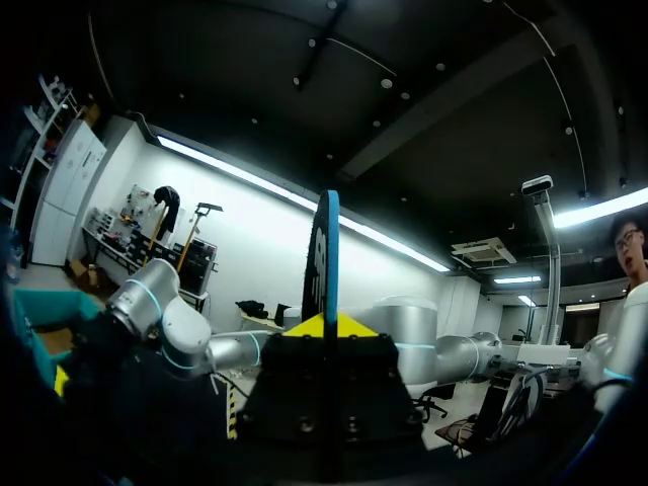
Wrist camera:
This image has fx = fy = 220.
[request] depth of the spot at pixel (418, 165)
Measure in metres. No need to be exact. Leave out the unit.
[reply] 2.7
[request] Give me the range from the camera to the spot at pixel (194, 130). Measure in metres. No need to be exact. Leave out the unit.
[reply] 2.6
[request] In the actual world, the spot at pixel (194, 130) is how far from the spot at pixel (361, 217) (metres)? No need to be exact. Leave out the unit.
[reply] 3.1
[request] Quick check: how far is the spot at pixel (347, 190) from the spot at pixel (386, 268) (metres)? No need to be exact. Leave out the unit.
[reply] 1.6
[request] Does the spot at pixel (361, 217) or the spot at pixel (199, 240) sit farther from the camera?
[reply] spot at pixel (361, 217)
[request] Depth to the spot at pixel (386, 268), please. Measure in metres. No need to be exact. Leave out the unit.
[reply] 3.9
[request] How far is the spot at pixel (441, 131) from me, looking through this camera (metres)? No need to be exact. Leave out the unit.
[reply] 2.0
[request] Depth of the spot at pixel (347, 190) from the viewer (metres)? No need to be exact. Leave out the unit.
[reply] 3.4
